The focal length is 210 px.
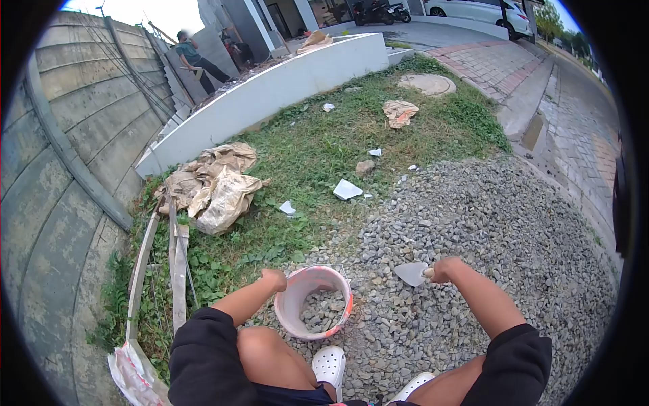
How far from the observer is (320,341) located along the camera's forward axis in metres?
0.636

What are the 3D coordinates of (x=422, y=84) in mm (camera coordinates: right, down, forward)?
(1026, -1128, 1496)

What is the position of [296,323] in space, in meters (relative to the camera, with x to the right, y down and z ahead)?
(-0.055, 0.407, 0.631)

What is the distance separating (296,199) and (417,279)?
0.758 metres

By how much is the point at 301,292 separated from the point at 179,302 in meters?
0.520

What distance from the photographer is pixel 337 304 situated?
59.0 cm

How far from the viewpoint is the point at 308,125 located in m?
1.595

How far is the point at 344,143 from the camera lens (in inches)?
52.31

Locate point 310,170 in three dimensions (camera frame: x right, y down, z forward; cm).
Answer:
(-1.5, -21.3, 125.6)

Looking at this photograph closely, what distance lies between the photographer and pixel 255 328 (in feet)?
1.023

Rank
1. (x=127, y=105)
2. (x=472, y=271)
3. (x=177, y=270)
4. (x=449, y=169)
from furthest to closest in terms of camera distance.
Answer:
(x=127, y=105)
(x=449, y=169)
(x=177, y=270)
(x=472, y=271)

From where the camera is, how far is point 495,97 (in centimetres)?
125.2

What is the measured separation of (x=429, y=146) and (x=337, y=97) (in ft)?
3.529

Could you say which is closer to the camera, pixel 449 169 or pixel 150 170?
pixel 449 169

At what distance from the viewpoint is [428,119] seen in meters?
1.197

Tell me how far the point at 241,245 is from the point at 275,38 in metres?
5.261

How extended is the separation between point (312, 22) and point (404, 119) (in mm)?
5766

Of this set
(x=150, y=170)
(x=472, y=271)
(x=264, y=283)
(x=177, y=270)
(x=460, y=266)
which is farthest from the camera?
(x=150, y=170)

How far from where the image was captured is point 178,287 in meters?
0.725

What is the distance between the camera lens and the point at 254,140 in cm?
172.8

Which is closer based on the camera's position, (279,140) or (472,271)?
(472,271)

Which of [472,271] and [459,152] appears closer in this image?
[472,271]

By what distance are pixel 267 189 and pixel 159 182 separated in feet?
3.531
